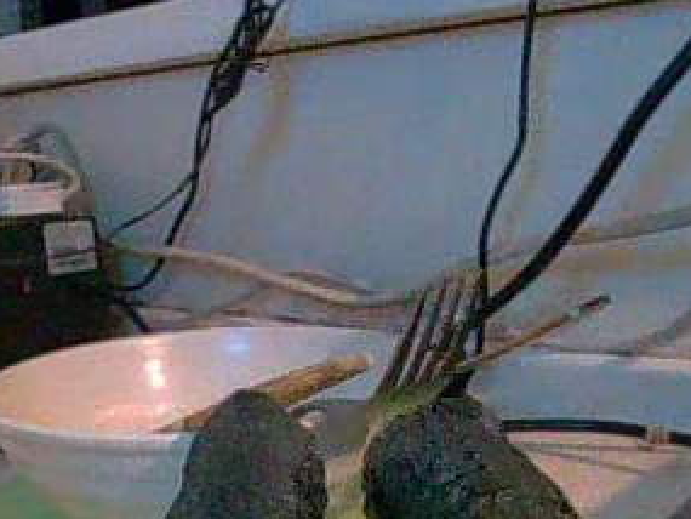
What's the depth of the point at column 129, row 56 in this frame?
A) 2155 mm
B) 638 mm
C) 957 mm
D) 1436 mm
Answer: B
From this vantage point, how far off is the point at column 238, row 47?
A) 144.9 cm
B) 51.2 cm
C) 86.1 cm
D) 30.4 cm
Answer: B
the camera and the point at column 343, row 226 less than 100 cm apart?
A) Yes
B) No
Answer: A
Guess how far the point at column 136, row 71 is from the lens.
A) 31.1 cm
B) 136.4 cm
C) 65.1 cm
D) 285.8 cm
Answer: C
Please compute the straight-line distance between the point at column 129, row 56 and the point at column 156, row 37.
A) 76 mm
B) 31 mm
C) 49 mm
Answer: B
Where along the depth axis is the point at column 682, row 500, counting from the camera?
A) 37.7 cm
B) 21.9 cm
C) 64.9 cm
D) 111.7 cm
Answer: A
